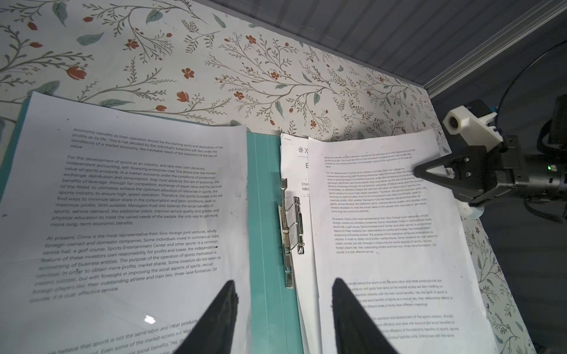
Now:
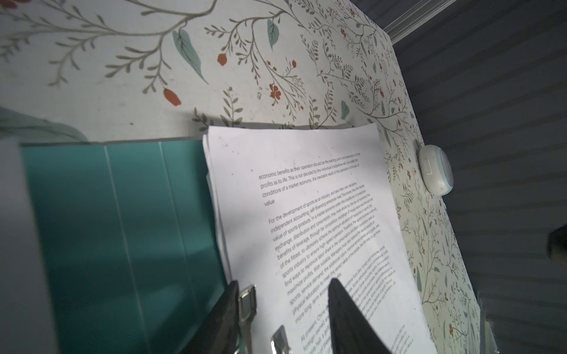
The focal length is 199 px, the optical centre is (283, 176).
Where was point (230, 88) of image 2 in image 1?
[292, 121]
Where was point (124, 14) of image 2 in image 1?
[262, 98]
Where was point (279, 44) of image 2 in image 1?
[319, 103]
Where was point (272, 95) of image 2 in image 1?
[311, 124]
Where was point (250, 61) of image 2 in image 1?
[303, 111]
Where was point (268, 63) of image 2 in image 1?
[312, 111]
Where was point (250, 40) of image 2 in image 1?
[304, 102]
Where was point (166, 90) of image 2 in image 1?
[270, 120]
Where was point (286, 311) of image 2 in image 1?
[303, 206]
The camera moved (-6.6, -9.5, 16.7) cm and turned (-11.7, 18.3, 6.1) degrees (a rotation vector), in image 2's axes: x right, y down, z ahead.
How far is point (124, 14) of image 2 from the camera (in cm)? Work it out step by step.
Match in image 1: (262, 98)
Lens distortion: small, but non-square pixels can throw off triangulation
Depth ≈ 10.3 cm
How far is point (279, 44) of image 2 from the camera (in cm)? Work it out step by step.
Match in image 1: (319, 103)
Lens distortion: small, but non-square pixels can throw off triangulation
Depth ≈ 18.9 cm
